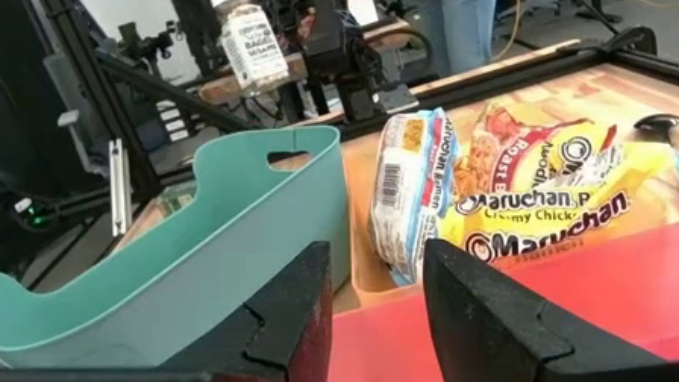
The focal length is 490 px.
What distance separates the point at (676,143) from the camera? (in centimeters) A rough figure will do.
Its depth is about 47cm.
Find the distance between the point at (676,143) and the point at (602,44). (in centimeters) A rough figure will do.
Around 34cm.
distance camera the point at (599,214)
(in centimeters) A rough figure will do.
That's 26cm.
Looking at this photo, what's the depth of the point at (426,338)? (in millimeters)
Close to 278mm.
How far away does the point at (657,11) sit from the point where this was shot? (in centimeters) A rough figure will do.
It's roughly 379cm from the lens.
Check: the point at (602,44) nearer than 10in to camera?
no
